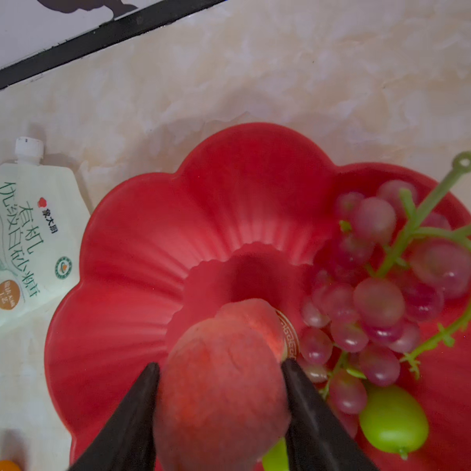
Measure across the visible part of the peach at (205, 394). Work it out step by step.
Physical span ≈ 3.8 cm
Opposite edges: (157, 394), (285, 394)
Span in the image = 285 − 157 = 128 px
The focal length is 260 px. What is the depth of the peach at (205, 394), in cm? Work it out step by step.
Depth = focal length × physical span ÷ span in the image = 260 × 3.8 ÷ 128 = 7.7 cm
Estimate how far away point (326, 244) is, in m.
0.161
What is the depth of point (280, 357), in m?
0.154
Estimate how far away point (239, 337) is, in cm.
8.5
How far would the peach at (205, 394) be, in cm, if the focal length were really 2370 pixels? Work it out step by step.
Depth = focal length × physical span ÷ span in the image = 2370 × 3.8 ÷ 128 = 70.4 cm
